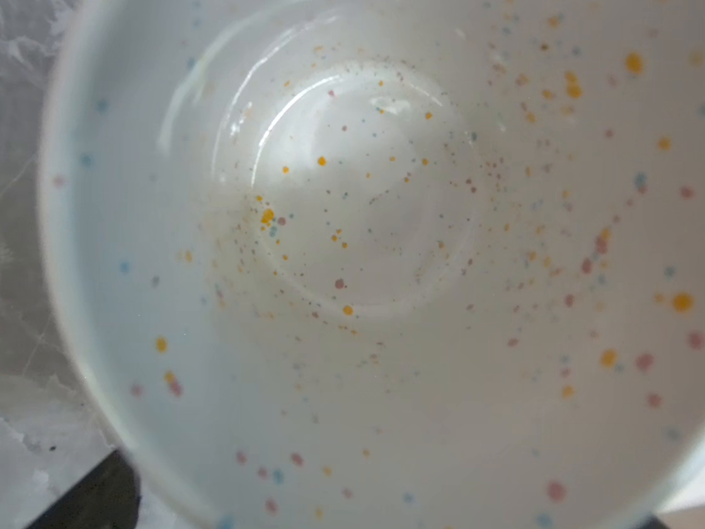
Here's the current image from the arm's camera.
1. What is the projected distance from the fingertips to the speckled cup located at (425, 151) along the approach direction?
2.5 inches
2. Does pointing the jaws straight at the speckled cup located at (425, 151) require an upward or a downward shift in the gripper camera image?
up
3. Could you work out how far sideways the hand must move to line up with the speckled cup located at (425, 151)?
right by 1.0 inches
